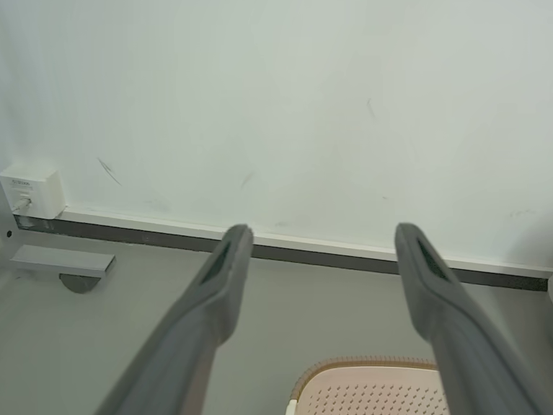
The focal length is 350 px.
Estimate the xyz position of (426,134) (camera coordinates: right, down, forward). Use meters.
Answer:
(0.269, -0.132, 0.608)

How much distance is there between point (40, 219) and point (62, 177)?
0.109 meters

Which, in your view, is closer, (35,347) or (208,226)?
(35,347)

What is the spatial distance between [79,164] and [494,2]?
769 mm

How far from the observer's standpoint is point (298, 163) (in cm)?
66.6

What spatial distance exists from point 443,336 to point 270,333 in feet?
2.017

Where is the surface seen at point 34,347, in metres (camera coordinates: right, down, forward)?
(-0.386, 0.225, 0.596)

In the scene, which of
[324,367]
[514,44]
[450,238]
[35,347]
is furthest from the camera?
[450,238]

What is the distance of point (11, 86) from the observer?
637 millimetres

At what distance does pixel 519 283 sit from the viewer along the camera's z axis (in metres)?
0.778

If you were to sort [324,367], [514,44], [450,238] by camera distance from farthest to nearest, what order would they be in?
[450,238] → [514,44] → [324,367]

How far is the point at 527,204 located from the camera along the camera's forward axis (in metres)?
0.667

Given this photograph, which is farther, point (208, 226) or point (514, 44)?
point (208, 226)

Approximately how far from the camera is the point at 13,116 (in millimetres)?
669

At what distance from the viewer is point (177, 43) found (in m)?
0.569

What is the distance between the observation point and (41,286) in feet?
2.274

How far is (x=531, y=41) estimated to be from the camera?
50.4 centimetres

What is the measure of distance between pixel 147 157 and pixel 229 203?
0.176 metres

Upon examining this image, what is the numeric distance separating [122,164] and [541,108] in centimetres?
77.1

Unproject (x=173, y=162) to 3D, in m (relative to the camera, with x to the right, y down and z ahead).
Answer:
(-0.193, -0.087, 0.690)

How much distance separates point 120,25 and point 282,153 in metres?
0.324

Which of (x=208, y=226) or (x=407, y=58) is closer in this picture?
(x=407, y=58)

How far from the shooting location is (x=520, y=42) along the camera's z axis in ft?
1.665
